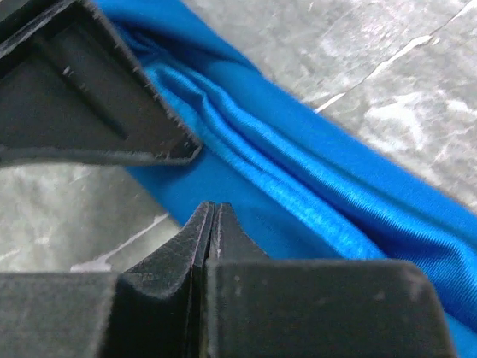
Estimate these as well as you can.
Q1. How far off are the gripper fingertips from the cloth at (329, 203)? Answer in inches. Roughly is fine.
A1. 2 in.

